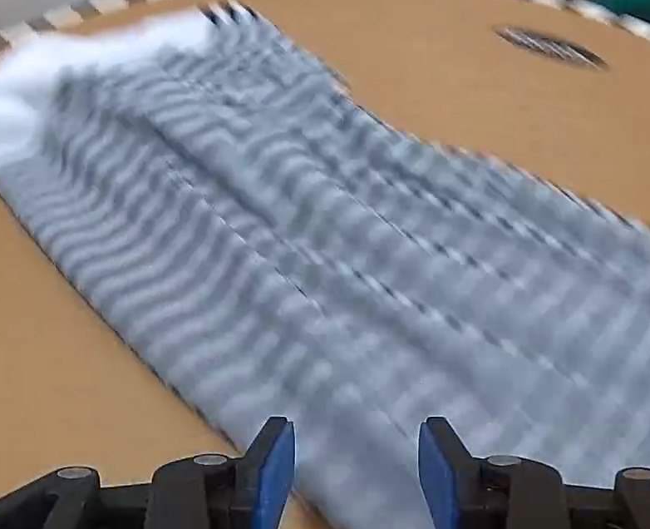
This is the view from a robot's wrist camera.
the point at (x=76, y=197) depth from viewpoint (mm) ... 307
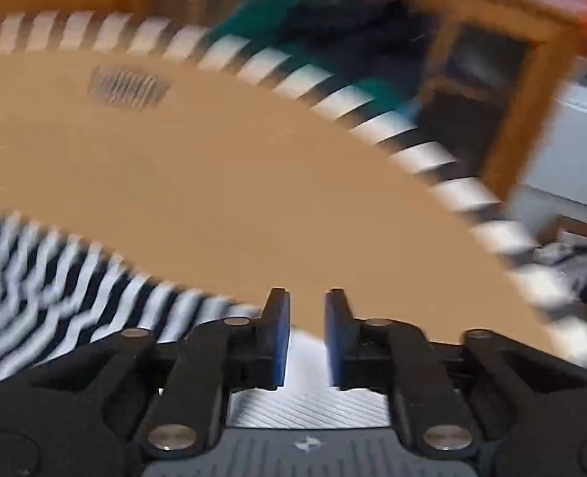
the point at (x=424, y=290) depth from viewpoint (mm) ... 214
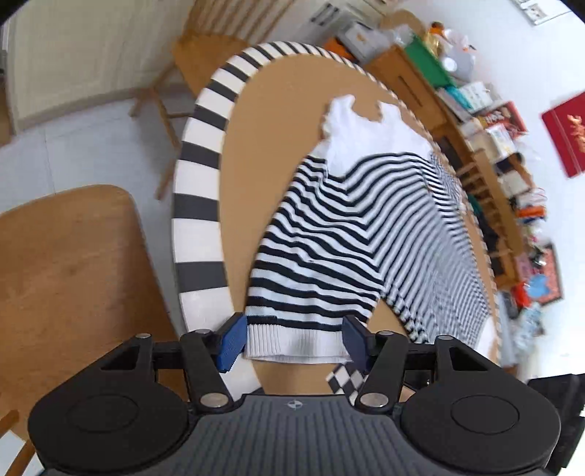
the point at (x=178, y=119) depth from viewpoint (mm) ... 1054
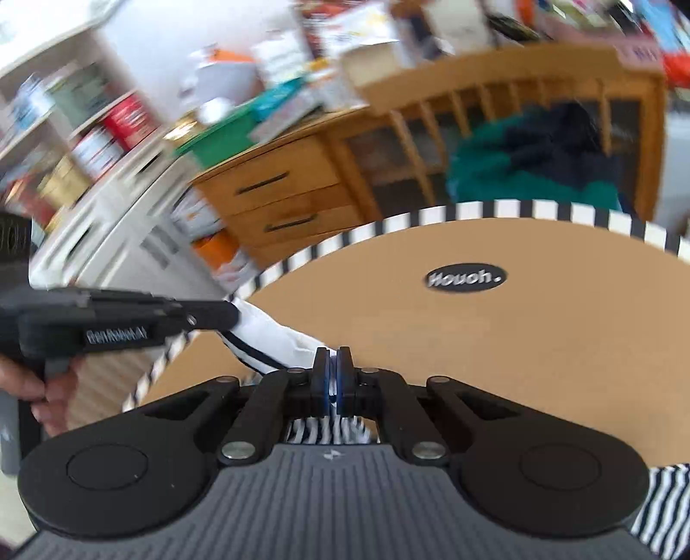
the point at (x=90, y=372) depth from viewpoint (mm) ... 731
